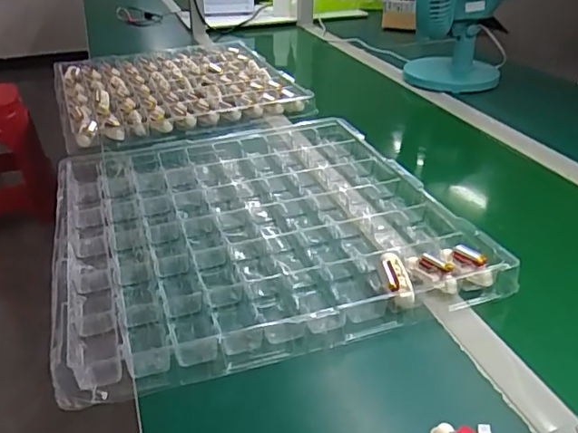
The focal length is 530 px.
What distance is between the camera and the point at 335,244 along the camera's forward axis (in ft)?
2.144

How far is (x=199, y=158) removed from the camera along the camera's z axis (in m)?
0.866

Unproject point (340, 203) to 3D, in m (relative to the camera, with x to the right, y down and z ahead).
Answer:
(0.070, -0.018, 0.727)

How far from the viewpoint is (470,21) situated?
3.678ft

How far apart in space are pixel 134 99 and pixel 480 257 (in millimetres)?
751

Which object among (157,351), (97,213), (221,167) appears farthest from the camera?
(221,167)

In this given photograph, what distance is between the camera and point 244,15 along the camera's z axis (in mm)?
1730

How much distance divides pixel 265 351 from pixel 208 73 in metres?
0.811

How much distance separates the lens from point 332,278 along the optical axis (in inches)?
22.91

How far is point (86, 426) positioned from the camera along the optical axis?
1.237 meters

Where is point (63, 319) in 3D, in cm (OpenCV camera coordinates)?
(-21.7, 9.9, 50.7)

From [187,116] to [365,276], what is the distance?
1.765ft

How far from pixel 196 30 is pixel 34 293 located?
100.5 centimetres

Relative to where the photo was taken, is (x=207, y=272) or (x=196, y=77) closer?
(x=207, y=272)

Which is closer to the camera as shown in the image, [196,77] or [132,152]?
[132,152]

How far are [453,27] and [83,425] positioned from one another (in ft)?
4.005

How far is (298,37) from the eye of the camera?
1713 millimetres

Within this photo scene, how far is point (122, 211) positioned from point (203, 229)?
5.03 inches

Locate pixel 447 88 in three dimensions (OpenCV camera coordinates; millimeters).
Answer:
(337, -273, 1149)

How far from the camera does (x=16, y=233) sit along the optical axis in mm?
1977

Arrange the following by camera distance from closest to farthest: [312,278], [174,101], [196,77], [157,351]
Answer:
1. [157,351]
2. [312,278]
3. [174,101]
4. [196,77]

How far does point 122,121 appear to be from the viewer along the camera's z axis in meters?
0.946
